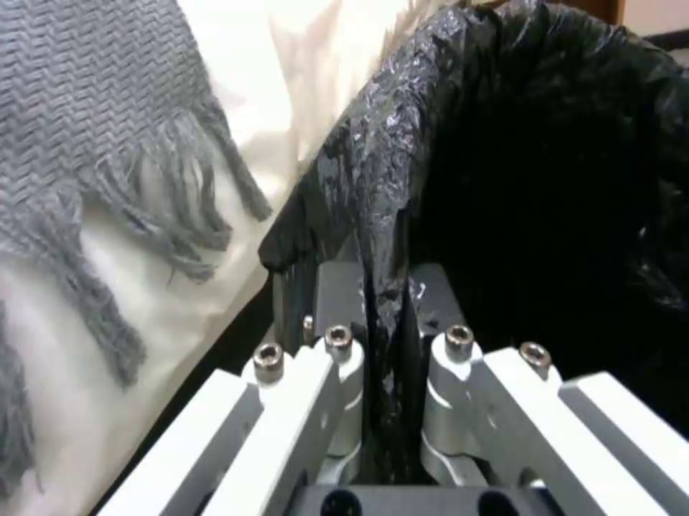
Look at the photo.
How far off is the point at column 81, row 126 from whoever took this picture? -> 8 in.
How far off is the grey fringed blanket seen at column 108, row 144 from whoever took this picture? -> 9 in.
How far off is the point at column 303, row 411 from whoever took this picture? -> 3 in.
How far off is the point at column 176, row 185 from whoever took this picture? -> 10 in.
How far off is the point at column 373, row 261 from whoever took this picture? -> 4 in.
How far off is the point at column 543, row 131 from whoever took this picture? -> 7 in.
